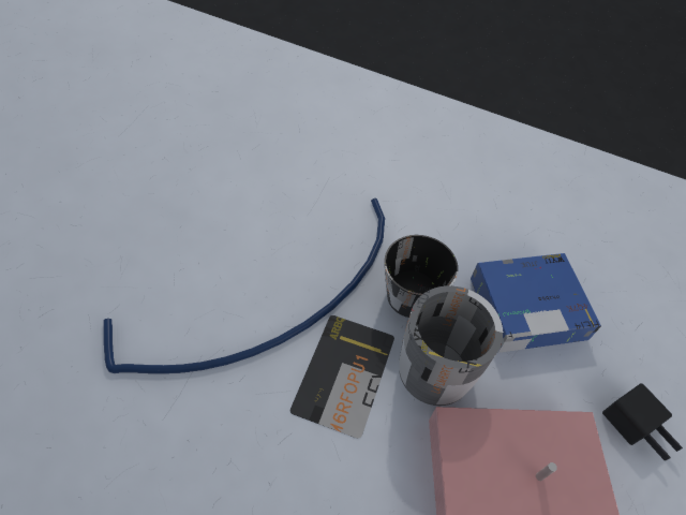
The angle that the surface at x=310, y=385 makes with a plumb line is 90 degrees.
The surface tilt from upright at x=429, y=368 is 0 degrees.
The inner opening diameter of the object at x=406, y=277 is 5.4 centimeters.
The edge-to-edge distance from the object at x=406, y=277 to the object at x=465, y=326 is 0.8 centimeters.
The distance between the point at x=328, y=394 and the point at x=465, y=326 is 11.1 centimeters.
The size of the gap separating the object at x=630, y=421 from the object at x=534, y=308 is 4.8 centimeters.
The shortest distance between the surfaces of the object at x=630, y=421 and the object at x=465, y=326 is 9.4 centimeters.
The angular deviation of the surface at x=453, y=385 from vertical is 1 degree.
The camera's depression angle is 54 degrees.
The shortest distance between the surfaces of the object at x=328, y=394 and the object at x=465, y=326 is 0.9 centimeters.
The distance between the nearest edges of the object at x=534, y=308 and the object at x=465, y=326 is 2.3 centimeters.
